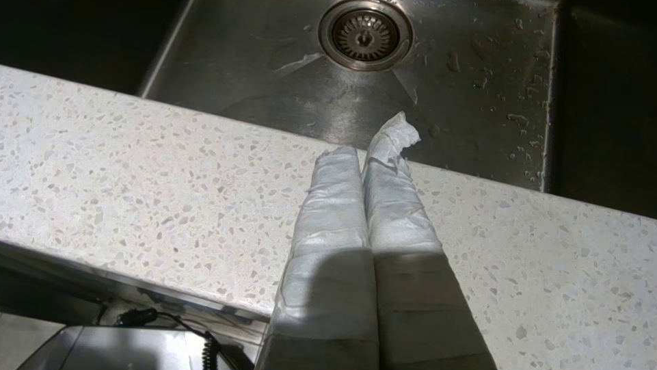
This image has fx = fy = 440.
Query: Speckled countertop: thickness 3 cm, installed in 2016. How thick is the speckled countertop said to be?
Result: 3 cm
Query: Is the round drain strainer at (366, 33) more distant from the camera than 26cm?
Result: yep
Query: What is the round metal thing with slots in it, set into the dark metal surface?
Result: It is the drain of a sink.
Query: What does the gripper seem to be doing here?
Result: Reaching over the counter towards the sink
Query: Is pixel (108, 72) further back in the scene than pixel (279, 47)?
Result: nope
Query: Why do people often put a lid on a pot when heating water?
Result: A lid keeps the heat in, so the water boils sooner.
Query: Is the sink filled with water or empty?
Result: Empty, with a few water drops
